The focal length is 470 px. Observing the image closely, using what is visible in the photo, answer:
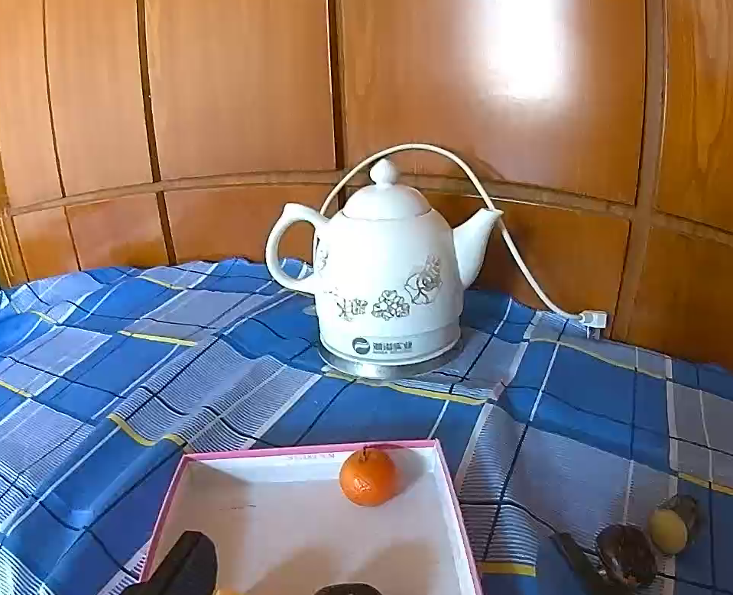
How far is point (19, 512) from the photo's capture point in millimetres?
274

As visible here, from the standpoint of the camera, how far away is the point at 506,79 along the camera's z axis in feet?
1.62

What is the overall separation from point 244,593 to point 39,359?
0.52 meters

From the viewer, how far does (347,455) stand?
0.32 meters

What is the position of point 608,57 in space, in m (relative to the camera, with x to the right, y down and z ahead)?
(0.259, -0.287, 0.429)

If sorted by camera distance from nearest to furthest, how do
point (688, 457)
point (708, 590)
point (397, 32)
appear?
point (708, 590)
point (688, 457)
point (397, 32)

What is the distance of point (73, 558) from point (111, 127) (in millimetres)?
829

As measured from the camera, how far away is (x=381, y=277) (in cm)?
42.1

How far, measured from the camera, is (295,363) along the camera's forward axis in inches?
18.98

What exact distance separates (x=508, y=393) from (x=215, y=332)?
1.069 ft

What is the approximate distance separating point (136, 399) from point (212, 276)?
14.63 inches

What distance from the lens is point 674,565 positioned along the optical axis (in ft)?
0.75

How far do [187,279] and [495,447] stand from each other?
601 mm

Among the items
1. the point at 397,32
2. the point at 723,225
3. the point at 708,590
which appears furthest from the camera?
the point at 397,32

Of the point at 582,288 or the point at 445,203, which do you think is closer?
the point at 582,288

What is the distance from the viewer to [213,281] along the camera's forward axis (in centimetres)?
73.9

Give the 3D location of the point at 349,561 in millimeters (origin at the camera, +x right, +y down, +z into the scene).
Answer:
(-11, 160, 255)

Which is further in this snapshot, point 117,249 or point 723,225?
point 117,249

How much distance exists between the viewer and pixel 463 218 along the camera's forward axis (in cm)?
58.3

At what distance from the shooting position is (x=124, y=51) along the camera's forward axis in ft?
2.34

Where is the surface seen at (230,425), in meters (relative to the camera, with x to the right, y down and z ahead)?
(-0.120, 0.108, 0.387)

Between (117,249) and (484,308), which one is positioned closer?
(484,308)

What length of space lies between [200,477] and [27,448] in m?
0.23
